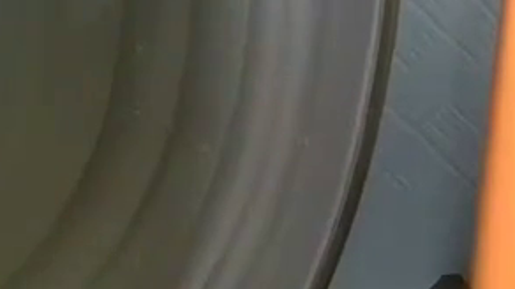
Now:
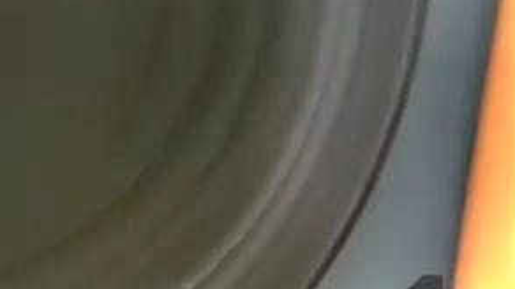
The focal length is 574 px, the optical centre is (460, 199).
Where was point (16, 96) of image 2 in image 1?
out of view
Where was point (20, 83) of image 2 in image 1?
out of view
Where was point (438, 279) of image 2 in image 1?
on the gripper
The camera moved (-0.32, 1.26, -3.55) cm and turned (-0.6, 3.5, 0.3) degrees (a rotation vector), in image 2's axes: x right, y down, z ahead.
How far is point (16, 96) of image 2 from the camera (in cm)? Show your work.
Same point in image 1: out of view, so can't triangulate
Estimated depth ≈ 12.4 cm
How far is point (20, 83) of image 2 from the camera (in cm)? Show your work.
Same point in image 1: out of view, so can't triangulate
Estimated depth ≈ 12.4 cm
